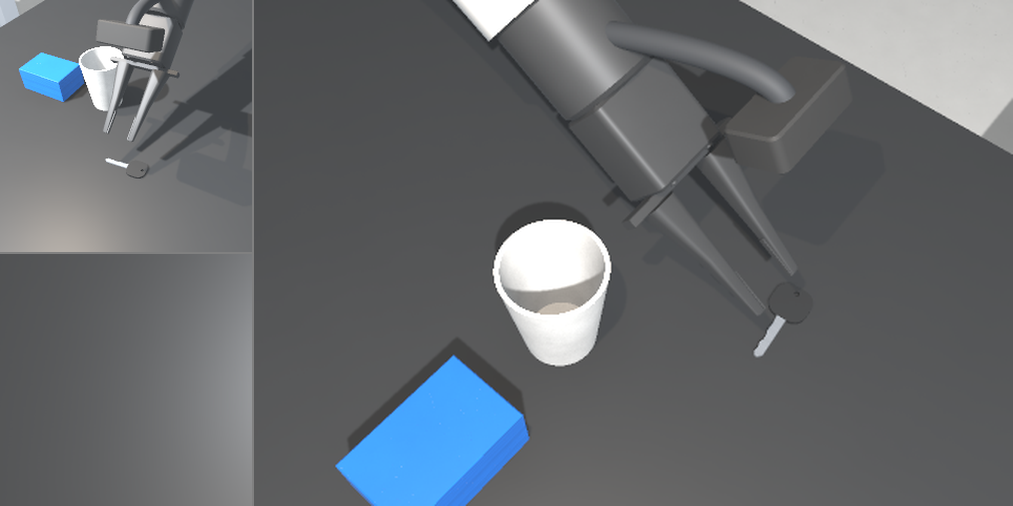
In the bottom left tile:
**i need the depth for the surface at (42, 392)
Round it.**
19 cm

**Please identify which of the surface at (69, 278) and the surface at (143, 431) is nearest the camera.**
the surface at (143, 431)

**Give me the direct distance from the surface at (42, 392) to the surface at (143, 431). Round it.**
4 cm

**The surface at (227, 271) — depth? Round it.**
21 cm

**depth from camera for the surface at (215, 371)
Round it.**
19 cm

